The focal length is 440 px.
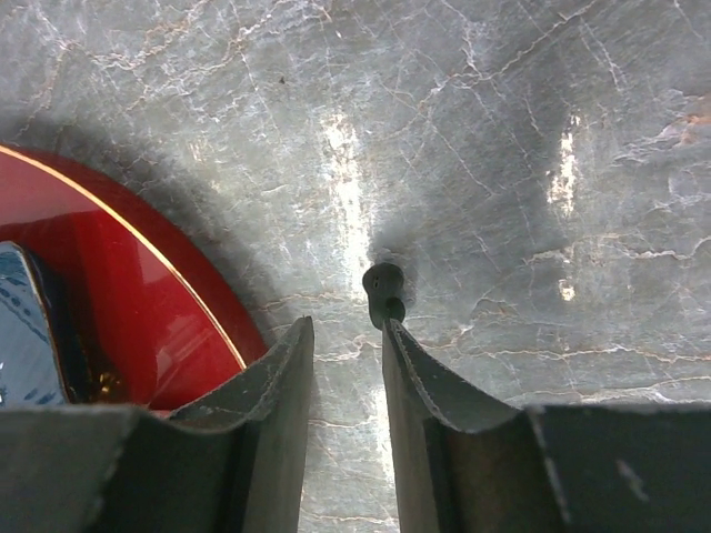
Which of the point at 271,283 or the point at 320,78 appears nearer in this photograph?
the point at 320,78

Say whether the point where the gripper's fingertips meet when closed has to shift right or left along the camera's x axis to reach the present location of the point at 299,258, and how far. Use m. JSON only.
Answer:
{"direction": "left", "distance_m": 0.021}

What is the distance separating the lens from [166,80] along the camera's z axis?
0.566 ft

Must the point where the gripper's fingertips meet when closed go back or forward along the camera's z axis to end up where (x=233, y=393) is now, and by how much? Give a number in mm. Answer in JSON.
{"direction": "back", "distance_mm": 65}

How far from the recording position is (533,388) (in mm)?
174

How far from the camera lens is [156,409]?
255 mm

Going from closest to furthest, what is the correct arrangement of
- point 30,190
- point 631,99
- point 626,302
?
point 631,99 → point 626,302 → point 30,190

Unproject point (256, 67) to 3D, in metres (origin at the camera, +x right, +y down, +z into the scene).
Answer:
(-0.036, -0.073, 0.158)

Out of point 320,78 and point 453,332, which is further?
point 453,332

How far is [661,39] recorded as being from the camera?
0.118 meters

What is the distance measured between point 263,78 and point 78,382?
197 mm

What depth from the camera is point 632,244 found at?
0.141 meters

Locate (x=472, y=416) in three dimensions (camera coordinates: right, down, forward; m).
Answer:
(0.019, 0.024, 0.069)

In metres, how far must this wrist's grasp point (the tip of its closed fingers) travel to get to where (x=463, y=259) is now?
0.051

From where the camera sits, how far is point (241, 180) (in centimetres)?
17.9

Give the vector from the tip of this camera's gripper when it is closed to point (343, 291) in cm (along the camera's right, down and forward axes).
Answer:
(-0.2, -1.1, 3.6)

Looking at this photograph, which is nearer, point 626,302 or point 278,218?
point 626,302

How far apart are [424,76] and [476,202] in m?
0.046

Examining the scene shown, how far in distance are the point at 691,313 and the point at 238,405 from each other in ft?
0.489

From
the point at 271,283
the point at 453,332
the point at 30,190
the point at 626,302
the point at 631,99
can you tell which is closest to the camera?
the point at 631,99

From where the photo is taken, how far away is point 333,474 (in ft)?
0.769

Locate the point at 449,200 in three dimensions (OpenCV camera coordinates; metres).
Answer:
(0.034, -0.024, 0.155)

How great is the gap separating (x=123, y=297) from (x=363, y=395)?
0.446 feet

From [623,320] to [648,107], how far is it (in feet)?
0.233

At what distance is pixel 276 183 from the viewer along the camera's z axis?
175 mm

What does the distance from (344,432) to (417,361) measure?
133mm

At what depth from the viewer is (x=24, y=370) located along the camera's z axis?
24.2cm
